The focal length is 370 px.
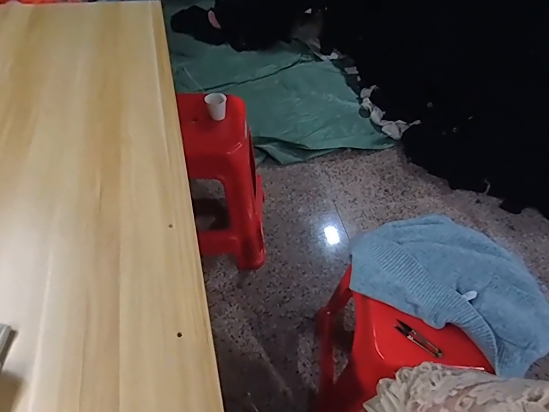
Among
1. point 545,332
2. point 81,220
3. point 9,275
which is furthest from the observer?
point 545,332

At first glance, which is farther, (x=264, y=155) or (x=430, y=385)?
(x=264, y=155)

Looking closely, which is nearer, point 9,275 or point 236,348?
point 9,275

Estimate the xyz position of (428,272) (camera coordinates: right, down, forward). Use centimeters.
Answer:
(32.3, 14.1, 75.3)

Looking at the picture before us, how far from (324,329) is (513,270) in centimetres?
57.8

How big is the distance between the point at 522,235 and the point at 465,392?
1.549 meters

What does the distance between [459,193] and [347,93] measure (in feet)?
2.922

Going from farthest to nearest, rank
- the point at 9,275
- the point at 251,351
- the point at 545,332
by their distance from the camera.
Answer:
the point at 251,351
the point at 545,332
the point at 9,275

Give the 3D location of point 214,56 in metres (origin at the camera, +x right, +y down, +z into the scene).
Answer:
(-0.365, -0.917, 2.327)

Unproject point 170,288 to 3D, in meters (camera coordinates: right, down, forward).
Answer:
(-0.142, 0.113, 0.527)

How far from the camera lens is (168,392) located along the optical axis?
0.437 metres

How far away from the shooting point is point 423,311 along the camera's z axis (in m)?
0.720

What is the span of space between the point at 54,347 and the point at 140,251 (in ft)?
0.504

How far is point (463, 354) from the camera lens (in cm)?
68.0

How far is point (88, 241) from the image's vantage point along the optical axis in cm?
57.8

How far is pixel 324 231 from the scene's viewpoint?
148.1cm

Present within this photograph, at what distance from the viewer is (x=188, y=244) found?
571mm

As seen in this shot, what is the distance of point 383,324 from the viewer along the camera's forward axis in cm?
73.1

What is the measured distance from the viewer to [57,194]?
2.081ft

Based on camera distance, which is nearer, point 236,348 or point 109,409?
point 109,409

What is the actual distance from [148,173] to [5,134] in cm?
28.5

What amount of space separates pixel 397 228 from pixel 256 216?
0.587 meters

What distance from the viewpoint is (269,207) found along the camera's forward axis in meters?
1.563
